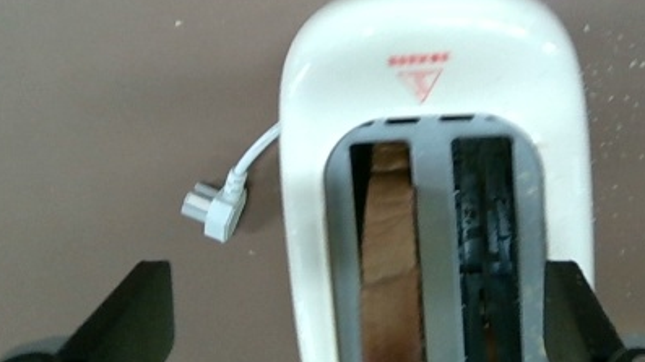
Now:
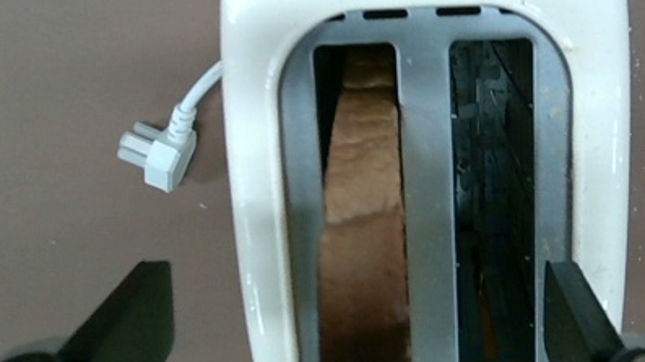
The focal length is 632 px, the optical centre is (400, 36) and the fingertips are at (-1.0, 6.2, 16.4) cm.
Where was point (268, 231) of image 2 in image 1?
[318, 287]
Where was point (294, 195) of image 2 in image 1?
[337, 258]
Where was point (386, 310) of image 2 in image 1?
[407, 344]
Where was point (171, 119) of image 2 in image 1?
[226, 180]
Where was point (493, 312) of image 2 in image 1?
[496, 342]
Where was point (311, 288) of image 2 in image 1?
[351, 329]
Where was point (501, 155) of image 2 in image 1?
[495, 217]
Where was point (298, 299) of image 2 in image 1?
[340, 338]
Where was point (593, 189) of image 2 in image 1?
[562, 249]
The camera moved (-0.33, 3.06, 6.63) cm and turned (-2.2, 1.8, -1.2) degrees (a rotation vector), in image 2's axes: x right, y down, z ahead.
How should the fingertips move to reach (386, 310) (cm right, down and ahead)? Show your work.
Same point in image 1: (407, 344)
Lens distortion: small
Corrected for the turn = (407, 344) rotated by (2.2, -1.8, 1.2) degrees = (381, 314)
Disparity in x = 381 - 386 = -5 px, too small to triangulate
Depth ≈ 13.0 cm
Right of the camera = (x - centre x) * depth / focal length = (386 - 400) * 13.0 / 632 = -0.3 cm
Down from the camera = (y - centre y) * depth / focal length = (310 - 36) * 13.0 / 632 = 5.6 cm
From the fingertips = (right, down, depth) - fingertips = (-0.3, 5.6, 13.0) - (-1.0, 6.2, 16.4) = (0.7, -0.6, -3.4) cm
Between the fingers? maybe
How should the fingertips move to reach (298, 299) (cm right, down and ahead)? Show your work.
Same point in image 1: (340, 338)
Lens distortion: small
Corrected for the turn = (340, 338) rotated by (2.2, -1.8, 1.2) degrees = (315, 308)
Disparity in x = 315 - 298 = 17 px
Pixels from centre = 315 - 400 = -85 px
Depth = (focal length * move right - pixels from centre * move ahead) / disparity = (632 * (-0.33) - (-85) * 6.63) / 17 = (-208.56 - (-563.55)) / 17 = 354.99 / 17 = 20.9 cm
Right of the camera = (x - centre x) * depth / focal length = (298 - 400) * 20.9 / 632 = -3.4 cm
Down from the camera = (y - centre y) * depth / focal length = (299 - 36) * 20.9 / 632 = 8.7 cm
From the fingertips = (right, down, depth) - fingertips = (-3.4, 8.7, 20.9) - (-1.0, 6.2, 16.4) = (-2.4, 2.5, 4.5) cm
Between the fingers? no
